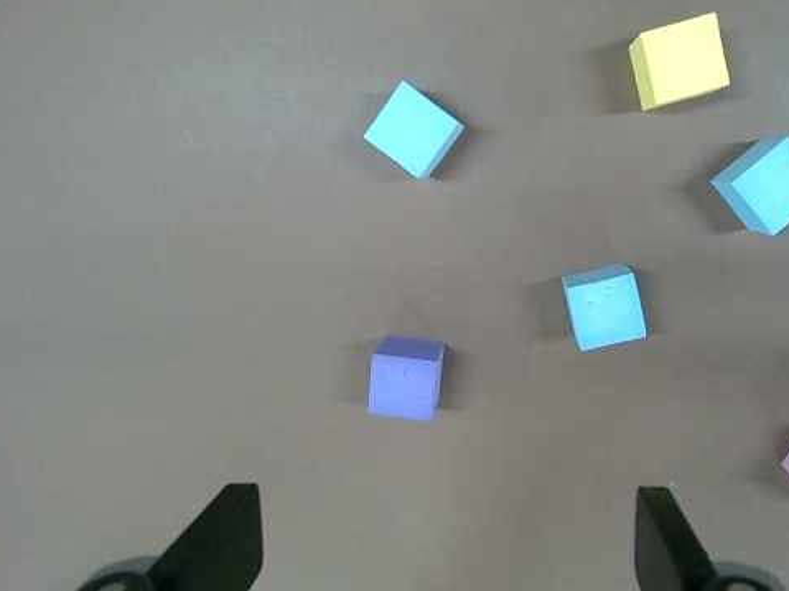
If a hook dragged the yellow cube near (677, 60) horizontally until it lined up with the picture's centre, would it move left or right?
left
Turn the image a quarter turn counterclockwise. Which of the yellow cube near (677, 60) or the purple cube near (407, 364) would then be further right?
the purple cube
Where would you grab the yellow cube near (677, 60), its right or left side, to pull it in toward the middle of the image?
left
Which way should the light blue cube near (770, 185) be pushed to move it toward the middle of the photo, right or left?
left
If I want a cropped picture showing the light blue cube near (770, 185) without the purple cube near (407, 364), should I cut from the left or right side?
left
